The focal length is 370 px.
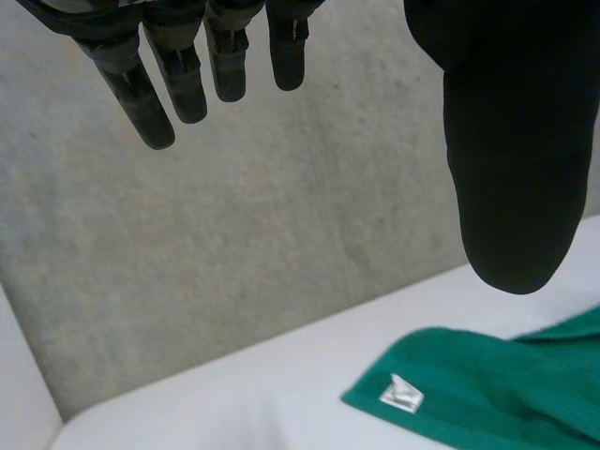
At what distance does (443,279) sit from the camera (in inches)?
30.01

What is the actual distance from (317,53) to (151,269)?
497mm

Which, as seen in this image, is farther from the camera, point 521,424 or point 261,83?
point 261,83

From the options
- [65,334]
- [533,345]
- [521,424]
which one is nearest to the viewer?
[521,424]

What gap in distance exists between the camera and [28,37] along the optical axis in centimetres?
57.5

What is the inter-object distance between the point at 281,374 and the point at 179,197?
350 millimetres

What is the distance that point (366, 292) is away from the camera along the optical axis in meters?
0.76

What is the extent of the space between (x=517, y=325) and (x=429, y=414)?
0.730ft

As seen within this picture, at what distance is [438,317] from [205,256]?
424 mm

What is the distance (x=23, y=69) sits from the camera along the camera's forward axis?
22.82 inches

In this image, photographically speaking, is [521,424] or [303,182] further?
[303,182]

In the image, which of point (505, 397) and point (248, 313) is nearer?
point (505, 397)

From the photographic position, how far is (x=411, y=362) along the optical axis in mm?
509

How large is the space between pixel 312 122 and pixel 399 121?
181 millimetres

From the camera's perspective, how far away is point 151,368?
676 mm

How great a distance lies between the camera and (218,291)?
689mm

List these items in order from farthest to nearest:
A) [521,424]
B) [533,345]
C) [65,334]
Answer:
[65,334]
[533,345]
[521,424]

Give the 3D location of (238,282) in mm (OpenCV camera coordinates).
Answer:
(-118, 103, 696)

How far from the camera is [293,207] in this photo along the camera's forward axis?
2.310ft

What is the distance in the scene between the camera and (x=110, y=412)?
618 millimetres

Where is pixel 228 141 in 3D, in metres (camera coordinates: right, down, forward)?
(-0.131, -0.157, 0.662)

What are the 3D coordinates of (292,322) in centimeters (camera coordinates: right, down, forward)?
(-1.6, 18.8, 72.9)

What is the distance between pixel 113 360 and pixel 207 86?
517mm
